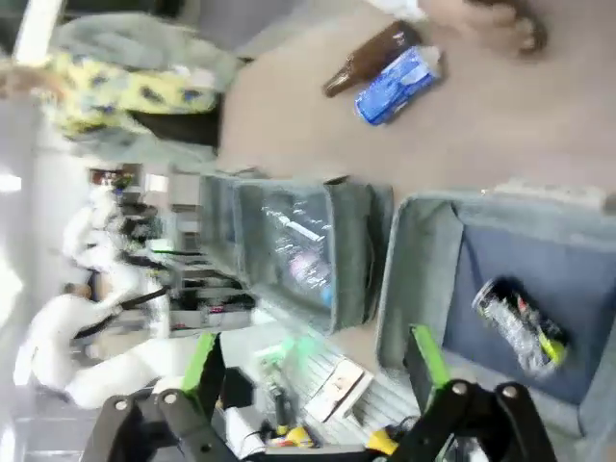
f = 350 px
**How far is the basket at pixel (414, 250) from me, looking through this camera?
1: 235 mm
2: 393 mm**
2: 393 mm

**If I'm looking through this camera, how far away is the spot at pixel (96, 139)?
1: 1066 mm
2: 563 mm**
1: 1066 mm

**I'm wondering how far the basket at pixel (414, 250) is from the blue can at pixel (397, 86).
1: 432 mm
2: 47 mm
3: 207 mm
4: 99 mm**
3: 207 mm

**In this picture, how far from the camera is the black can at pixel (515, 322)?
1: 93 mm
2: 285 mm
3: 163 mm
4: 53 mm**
2: 285 mm

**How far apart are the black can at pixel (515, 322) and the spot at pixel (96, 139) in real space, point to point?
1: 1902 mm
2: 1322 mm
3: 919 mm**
2: 1322 mm

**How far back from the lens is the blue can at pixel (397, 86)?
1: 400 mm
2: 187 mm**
1: 400 mm

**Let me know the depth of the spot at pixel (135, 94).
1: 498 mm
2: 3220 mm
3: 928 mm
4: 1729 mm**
3: 928 mm

